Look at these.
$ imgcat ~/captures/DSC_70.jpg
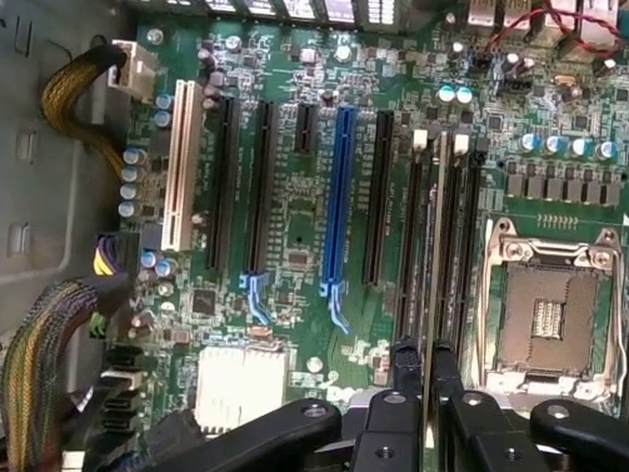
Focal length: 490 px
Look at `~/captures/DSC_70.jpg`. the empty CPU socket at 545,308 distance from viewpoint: 26 cm
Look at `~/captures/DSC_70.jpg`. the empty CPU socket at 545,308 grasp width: 5 cm
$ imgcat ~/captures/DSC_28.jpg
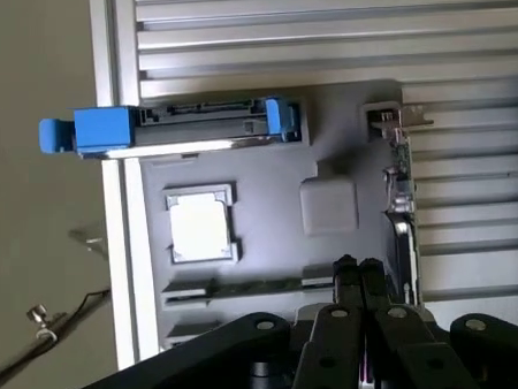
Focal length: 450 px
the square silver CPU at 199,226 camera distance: 35 cm
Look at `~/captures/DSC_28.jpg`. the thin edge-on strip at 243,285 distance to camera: 37 cm
